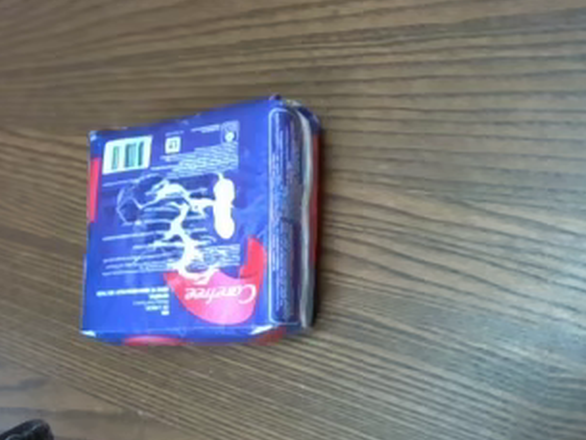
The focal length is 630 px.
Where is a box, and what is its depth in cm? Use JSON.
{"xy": [202, 179], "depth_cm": 31.9}
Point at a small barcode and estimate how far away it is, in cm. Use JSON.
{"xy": [125, 154], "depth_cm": 34.4}
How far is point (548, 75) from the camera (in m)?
0.325
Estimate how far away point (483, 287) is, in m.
0.318
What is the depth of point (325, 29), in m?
0.379
